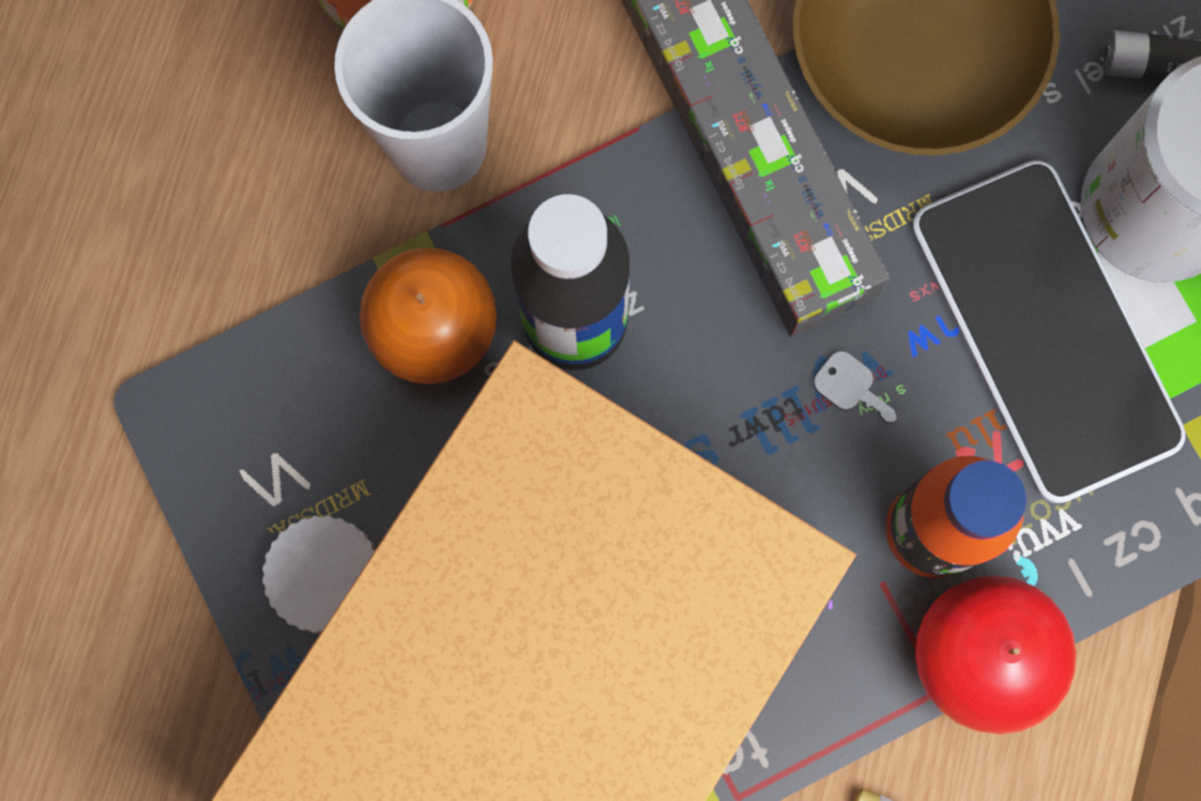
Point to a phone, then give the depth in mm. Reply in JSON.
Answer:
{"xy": [1047, 331], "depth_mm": 827}

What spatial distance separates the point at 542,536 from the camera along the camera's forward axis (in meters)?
0.731

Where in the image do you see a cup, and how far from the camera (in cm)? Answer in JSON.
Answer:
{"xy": [419, 86], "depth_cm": 83.6}

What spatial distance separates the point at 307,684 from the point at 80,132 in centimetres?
30.7

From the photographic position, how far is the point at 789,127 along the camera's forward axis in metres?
0.814

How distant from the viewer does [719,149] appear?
813 mm

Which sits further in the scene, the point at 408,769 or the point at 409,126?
the point at 409,126

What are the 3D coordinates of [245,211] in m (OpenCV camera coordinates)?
(-0.169, -0.090, 0.850)

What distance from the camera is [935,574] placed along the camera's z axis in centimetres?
79.8

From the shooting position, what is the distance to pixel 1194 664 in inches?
57.98

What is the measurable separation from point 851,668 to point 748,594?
0.107 m

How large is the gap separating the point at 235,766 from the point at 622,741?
0.155m

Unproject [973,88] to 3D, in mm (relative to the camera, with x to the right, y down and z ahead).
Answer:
(177, -148, 851)

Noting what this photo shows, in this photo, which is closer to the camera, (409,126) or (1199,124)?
(1199,124)

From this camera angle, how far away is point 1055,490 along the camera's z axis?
0.814 metres

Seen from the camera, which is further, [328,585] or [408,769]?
[328,585]

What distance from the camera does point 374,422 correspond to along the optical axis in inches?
32.64

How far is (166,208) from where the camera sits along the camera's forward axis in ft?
2.790

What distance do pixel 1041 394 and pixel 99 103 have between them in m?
0.466
